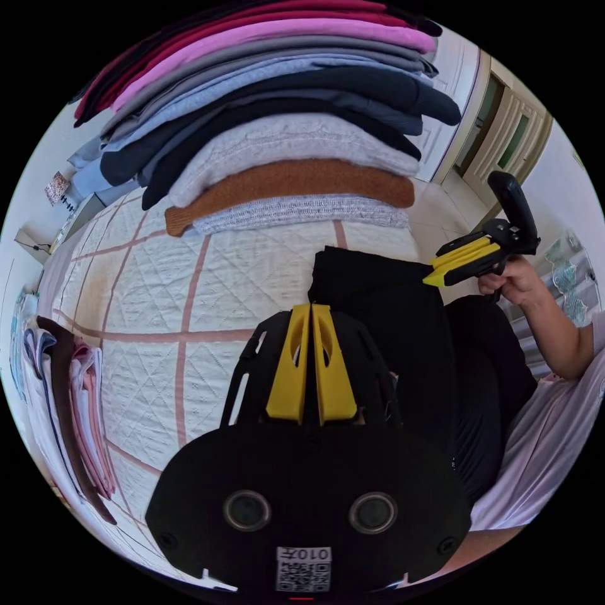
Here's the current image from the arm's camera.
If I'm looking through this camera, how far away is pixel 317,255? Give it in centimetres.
20.6 cm
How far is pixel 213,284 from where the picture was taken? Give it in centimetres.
19.8 cm
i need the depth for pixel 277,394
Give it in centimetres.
6.7 cm
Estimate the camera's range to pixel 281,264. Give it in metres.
0.206 m
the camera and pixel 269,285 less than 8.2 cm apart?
nope
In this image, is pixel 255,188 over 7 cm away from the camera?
yep
